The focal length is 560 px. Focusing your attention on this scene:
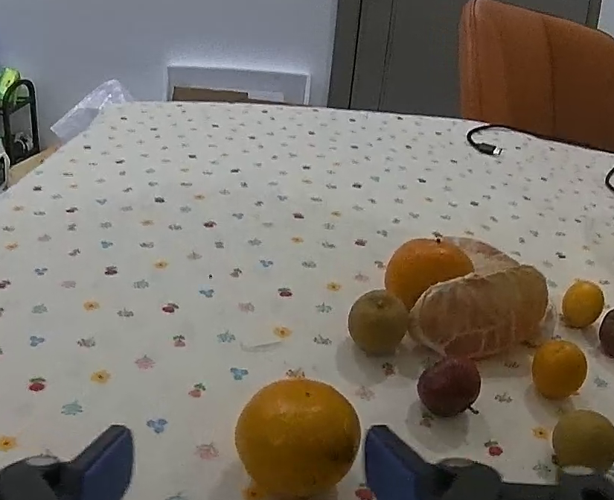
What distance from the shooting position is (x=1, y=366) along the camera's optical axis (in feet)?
0.653

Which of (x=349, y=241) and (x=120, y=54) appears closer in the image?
(x=349, y=241)

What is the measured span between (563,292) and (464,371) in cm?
14.3

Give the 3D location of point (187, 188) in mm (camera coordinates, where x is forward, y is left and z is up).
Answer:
(371, 81, 43)

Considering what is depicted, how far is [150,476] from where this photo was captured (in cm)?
16.7

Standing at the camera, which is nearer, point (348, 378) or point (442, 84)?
point (348, 378)

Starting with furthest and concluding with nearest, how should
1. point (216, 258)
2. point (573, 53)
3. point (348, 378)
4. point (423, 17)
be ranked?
point (423, 17) → point (573, 53) → point (216, 258) → point (348, 378)

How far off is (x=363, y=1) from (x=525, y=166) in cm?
132.3

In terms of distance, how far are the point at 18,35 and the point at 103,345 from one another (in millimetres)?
1824

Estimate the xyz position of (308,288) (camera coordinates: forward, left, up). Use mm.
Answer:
(279, -1, -19)

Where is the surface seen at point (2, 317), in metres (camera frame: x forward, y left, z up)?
(0.227, 0.140, -0.029)

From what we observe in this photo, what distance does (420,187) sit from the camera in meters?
0.417

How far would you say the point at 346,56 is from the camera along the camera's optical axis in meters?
1.705

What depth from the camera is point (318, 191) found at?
0.389 m

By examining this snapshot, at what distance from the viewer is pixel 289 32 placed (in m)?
1.673

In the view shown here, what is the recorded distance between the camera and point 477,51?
0.656 m

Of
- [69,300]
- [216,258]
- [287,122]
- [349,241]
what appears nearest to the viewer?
[69,300]

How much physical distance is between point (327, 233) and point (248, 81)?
1.503 meters

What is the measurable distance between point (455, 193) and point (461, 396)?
0.245 m

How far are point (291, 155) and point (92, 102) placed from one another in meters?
1.324

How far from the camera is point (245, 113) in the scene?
54.8 centimetres

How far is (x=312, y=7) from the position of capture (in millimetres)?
1636

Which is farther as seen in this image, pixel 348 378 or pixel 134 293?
pixel 134 293
